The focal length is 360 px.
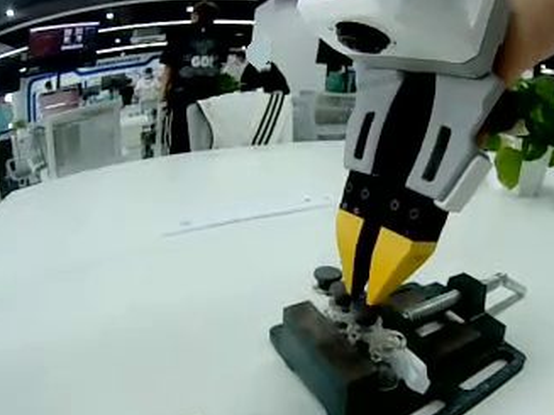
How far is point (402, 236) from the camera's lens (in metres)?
0.163

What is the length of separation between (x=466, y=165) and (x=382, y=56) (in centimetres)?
6.4

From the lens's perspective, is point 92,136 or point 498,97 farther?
point 92,136

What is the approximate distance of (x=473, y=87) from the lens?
13.0 centimetres

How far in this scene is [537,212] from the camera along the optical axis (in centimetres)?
56.1

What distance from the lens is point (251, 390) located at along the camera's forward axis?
0.702 ft

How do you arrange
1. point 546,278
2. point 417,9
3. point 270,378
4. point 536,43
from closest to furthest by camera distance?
1. point 417,9
2. point 536,43
3. point 270,378
4. point 546,278

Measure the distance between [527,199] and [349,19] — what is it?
742 millimetres

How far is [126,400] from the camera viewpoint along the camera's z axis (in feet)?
0.676

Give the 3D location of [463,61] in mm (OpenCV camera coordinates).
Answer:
(66, -59, 117)

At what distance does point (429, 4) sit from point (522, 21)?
6.4cm

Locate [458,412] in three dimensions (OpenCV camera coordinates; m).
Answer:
(0.105, 0.124, 0.171)

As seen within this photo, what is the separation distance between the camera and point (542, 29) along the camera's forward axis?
0.384ft

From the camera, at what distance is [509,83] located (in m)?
0.127

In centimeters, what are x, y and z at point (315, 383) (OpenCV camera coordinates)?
(2.0, 10.4, 19.5)

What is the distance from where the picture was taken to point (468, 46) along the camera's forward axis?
0.108m

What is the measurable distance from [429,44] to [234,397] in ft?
0.724

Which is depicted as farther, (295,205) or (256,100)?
(256,100)

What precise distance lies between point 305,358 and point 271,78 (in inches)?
142.35

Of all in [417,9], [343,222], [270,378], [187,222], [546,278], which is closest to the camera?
[417,9]

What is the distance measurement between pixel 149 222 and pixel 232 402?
0.381 meters

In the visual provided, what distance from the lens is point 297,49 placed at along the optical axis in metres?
4.528
